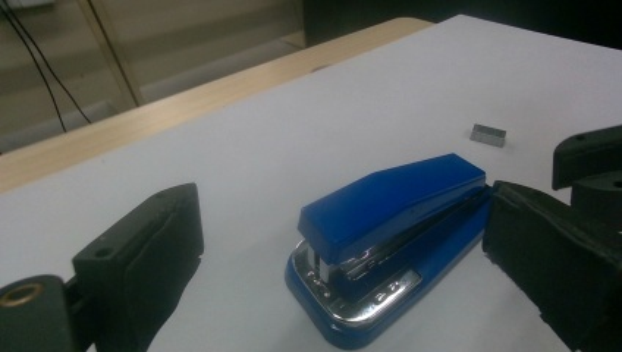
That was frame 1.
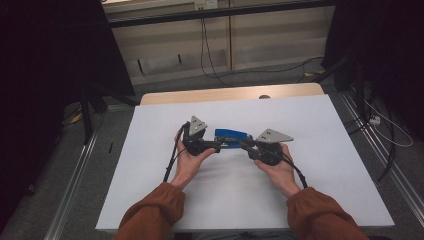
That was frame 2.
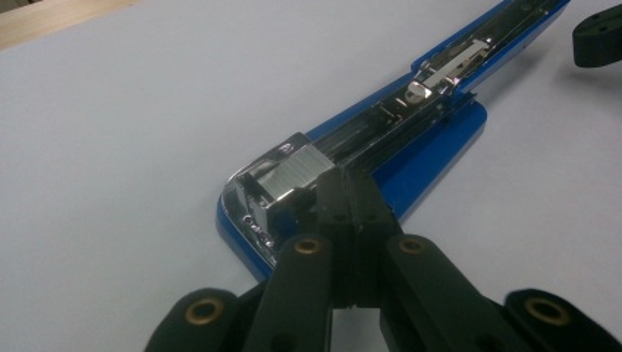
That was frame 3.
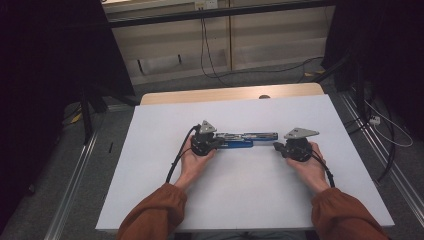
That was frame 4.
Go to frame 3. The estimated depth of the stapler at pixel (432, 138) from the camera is 142 millimetres.
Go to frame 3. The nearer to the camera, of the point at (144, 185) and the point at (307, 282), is the point at (307, 282).
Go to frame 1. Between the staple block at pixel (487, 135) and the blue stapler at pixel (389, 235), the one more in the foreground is the blue stapler.
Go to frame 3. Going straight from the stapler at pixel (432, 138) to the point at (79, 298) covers 152 millimetres.
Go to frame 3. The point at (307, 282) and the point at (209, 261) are 73 millimetres apart.
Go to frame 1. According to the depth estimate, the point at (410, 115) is 281 millimetres from the camera.
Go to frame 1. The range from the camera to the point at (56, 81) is 1061 millimetres.
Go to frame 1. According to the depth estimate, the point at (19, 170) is 276 millimetres from the camera.
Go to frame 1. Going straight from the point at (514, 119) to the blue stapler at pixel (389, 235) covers 208 millimetres.
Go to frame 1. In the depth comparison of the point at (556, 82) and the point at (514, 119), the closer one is the point at (514, 119).
